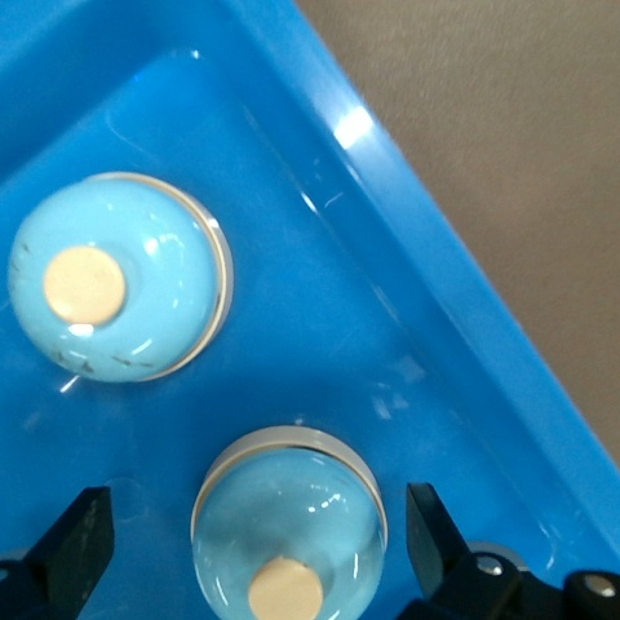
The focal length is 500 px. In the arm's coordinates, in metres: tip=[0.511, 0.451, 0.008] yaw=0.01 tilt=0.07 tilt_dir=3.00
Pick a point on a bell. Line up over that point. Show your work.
Bell: pixel (289, 530)
Spot straight below the gripper: (259, 494)
Error right in the image: about 0.011 m
Error up in the image: about 0.003 m
Image right, in the arm's axes = (cos(yaw), sin(yaw)) = (cos(0.01), sin(0.01)) = (1.000, 0.010)
Image up, in the arm's axes = (-sin(yaw), cos(yaw)) = (-0.010, 1.000)
Move = error right * image right + error up * image up = 0.011 * (1.000, 0.010) + 0.003 * (-0.010, 1.000) = (0.011, 0.003) m
New position = tip + move = (0.511, 0.451) + (0.011, 0.003) = (0.522, 0.454) m
Length of the move = sqrt(0.011^2 + 0.003^2) = 0.011 m
Already lined up (within 0.02 m)? 0.011 < 0.02, so yes
